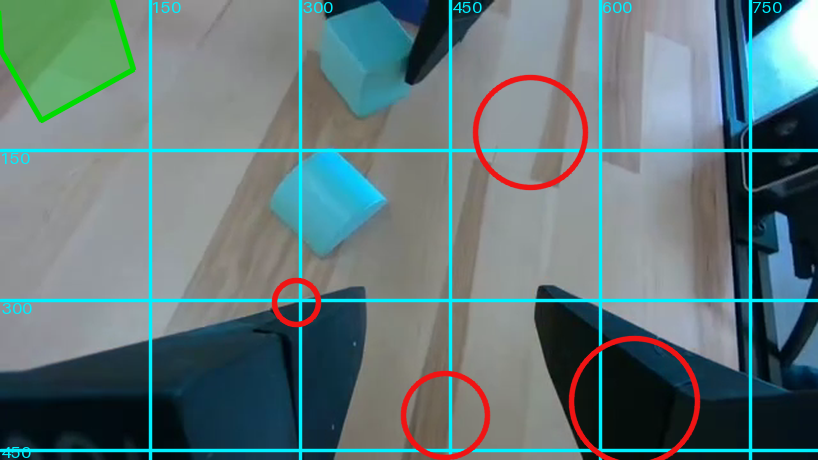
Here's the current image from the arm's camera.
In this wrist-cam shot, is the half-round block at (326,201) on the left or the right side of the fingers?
Left.
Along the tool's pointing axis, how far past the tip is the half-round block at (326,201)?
55 mm.
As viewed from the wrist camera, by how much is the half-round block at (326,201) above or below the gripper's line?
13 mm up.
